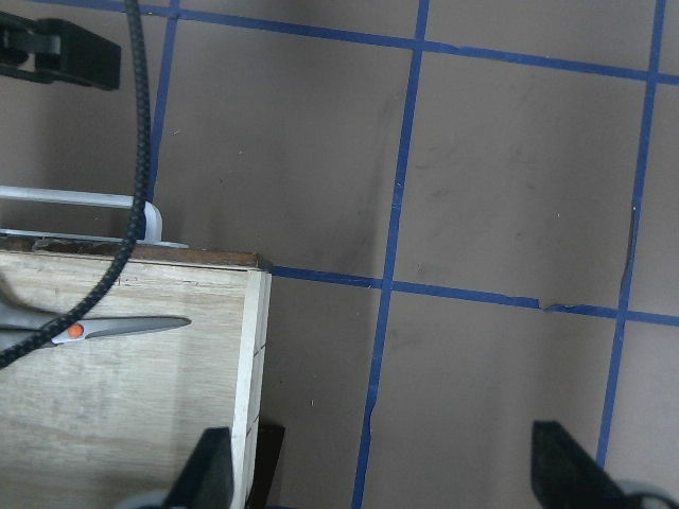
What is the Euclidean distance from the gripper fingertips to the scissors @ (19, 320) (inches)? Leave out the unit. 12.5
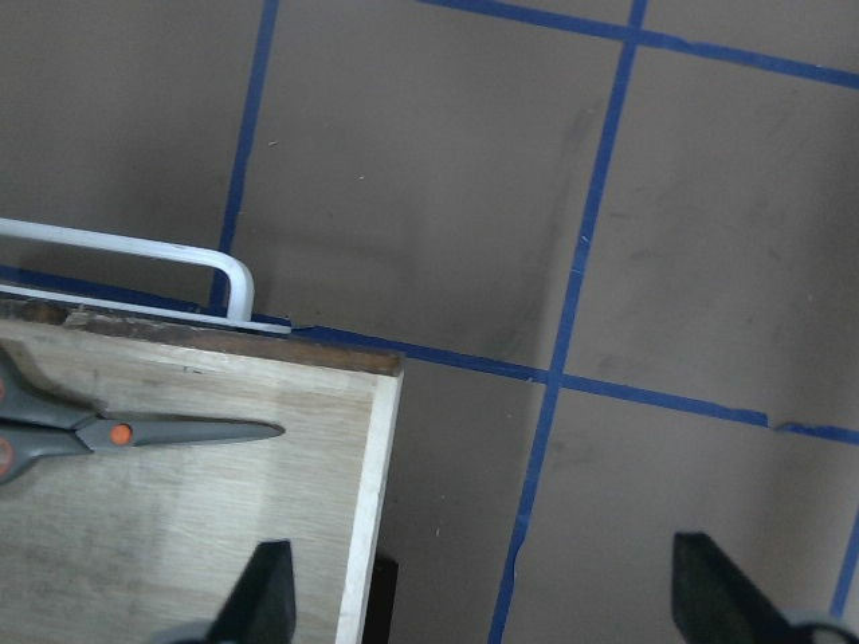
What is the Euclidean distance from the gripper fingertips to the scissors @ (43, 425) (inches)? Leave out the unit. 10.3
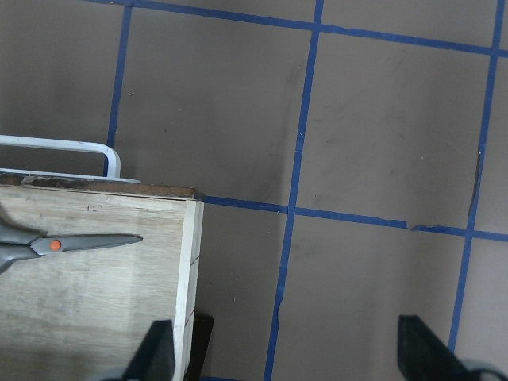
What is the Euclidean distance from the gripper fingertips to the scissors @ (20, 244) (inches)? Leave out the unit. 12.1
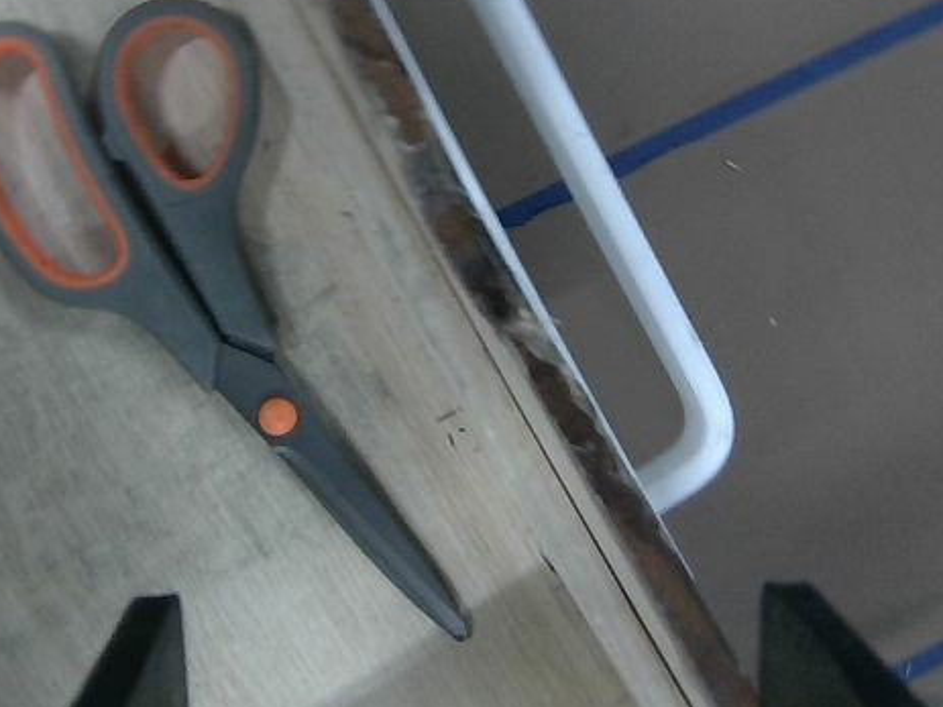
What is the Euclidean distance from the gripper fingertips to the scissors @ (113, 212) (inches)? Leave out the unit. 5.2
